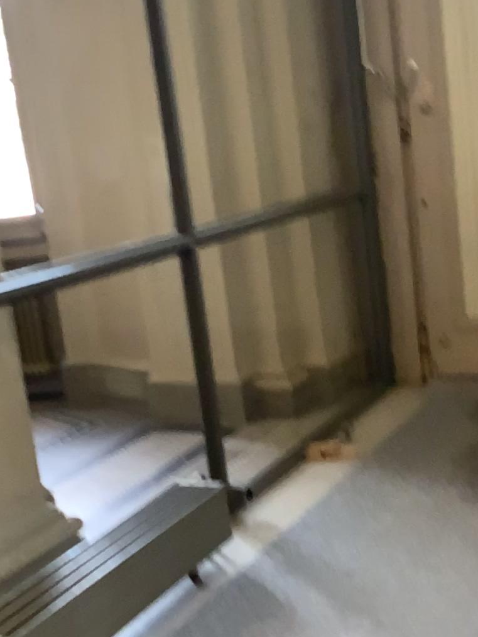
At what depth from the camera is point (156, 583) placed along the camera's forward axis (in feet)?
10.2

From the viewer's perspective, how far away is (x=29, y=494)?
3.57 m

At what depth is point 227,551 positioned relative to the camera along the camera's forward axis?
3.65 metres

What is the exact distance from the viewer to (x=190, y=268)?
386 cm

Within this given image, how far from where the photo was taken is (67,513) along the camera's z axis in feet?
13.8

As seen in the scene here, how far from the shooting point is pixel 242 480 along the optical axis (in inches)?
171

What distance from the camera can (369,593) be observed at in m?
3.16

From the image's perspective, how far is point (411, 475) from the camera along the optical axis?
4187mm

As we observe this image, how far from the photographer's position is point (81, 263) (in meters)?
3.28
